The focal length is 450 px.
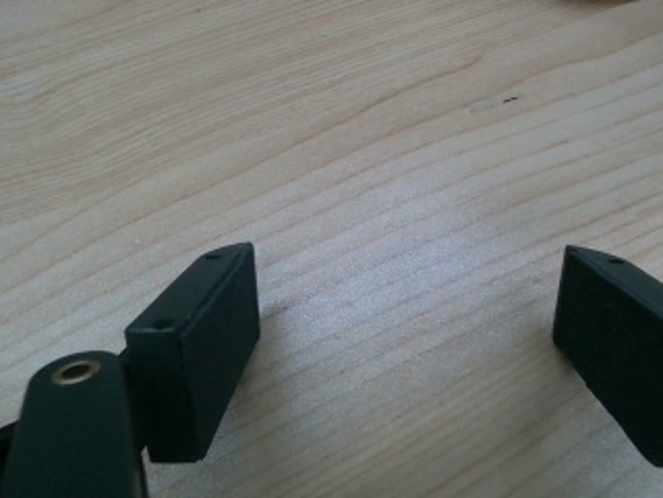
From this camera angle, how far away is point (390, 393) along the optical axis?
0.098 metres

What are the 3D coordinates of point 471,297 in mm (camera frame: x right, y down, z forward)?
(34, 12, 108)

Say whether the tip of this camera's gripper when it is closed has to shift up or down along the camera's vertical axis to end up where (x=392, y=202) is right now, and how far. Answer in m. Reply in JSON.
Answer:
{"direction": "up", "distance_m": 0.019}

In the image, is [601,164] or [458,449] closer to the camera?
[458,449]

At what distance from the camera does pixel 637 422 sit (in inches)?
2.55

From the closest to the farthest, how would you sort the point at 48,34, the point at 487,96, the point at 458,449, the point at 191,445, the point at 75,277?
the point at 191,445, the point at 458,449, the point at 75,277, the point at 487,96, the point at 48,34

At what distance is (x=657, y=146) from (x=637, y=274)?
82 mm

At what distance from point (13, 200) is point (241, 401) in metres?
0.087

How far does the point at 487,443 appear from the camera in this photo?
3.61 inches

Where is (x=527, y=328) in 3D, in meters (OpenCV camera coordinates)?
(0.047, 0.019, 0.103)

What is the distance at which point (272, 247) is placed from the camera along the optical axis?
0.386 feet

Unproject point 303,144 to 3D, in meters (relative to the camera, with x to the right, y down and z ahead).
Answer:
(-0.008, -0.031, 0.134)

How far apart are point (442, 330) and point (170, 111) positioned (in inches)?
4.17

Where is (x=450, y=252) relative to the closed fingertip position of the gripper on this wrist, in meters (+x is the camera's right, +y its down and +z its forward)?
(0.012, -0.006, 0.003)

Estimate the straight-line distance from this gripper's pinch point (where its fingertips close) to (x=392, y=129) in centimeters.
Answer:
4.9

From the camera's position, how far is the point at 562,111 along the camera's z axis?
5.36 inches

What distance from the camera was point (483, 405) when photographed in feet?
0.313

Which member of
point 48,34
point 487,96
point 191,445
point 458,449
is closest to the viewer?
point 191,445

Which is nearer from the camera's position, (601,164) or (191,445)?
(191,445)

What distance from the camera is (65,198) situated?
12.8 cm

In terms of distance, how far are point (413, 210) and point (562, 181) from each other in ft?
0.146

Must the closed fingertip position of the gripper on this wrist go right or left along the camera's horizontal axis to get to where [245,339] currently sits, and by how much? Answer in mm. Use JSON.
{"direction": "left", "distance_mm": 35}

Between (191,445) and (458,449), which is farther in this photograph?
(458,449)

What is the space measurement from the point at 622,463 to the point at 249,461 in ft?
0.252

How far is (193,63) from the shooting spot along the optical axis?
0.154 m

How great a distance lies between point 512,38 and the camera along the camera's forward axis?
0.154m
